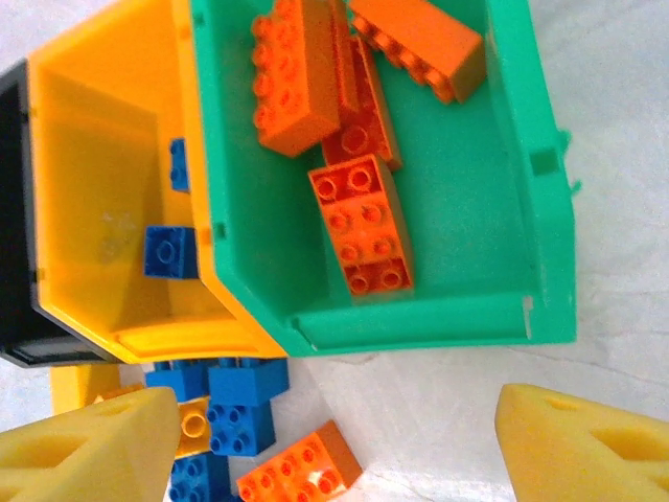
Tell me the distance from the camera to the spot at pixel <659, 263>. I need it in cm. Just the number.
16.0
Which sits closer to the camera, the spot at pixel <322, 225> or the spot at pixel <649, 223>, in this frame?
spot at pixel <649, 223>
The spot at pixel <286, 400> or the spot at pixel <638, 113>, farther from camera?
spot at pixel <286, 400>
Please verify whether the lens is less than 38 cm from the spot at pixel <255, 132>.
Yes.
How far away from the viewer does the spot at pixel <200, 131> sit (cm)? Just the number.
16.8
